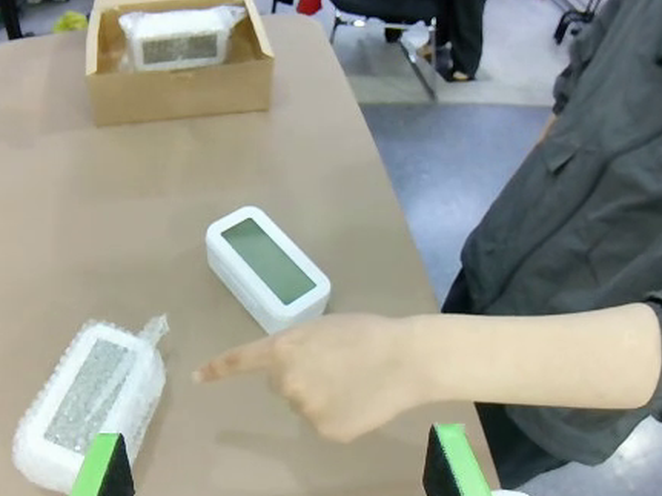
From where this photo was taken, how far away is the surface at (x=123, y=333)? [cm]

47.3 centimetres

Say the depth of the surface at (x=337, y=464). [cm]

48.2 centimetres

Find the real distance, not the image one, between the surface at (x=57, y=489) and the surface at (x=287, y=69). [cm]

66.6 centimetres

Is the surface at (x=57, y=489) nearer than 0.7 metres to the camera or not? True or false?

true

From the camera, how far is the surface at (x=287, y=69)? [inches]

32.8 inches

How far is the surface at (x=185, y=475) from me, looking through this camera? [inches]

17.8 inches

